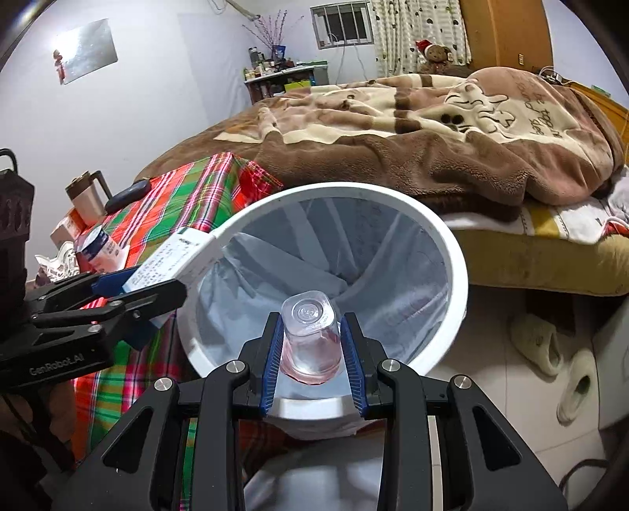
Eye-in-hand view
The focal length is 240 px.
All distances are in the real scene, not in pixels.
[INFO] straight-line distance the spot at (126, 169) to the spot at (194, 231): 1375 mm.
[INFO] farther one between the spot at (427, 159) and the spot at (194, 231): The spot at (427, 159).
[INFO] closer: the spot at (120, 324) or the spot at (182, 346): The spot at (120, 324).
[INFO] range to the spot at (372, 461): 132 mm.
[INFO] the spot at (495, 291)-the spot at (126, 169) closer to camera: The spot at (495, 291).
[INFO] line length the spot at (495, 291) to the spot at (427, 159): 565 mm.
